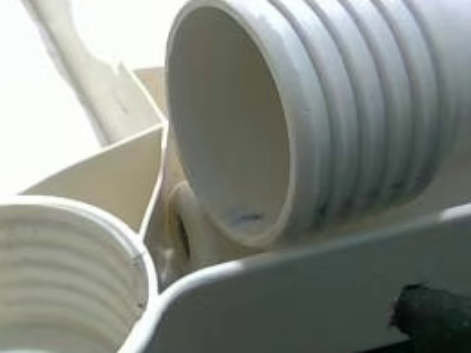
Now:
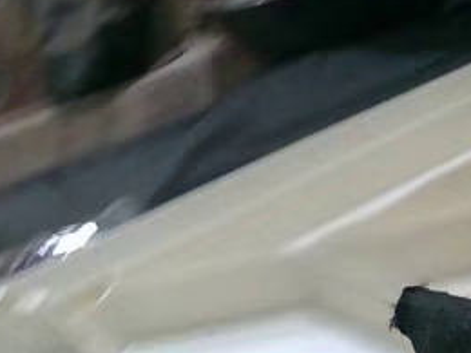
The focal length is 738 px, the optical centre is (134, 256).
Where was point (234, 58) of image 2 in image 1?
out of view
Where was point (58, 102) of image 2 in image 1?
out of view
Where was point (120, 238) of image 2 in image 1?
out of view
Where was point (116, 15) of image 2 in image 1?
out of view
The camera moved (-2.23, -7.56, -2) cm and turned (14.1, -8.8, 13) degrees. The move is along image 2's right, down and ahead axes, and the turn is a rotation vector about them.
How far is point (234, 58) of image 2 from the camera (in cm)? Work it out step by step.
Match in image 1: out of view, so can't triangulate
Depth by eye ≈ 104.5 cm
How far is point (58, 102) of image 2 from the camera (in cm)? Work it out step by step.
Match in image 1: out of view, so can't triangulate
Depth by eye ≈ 107.4 cm
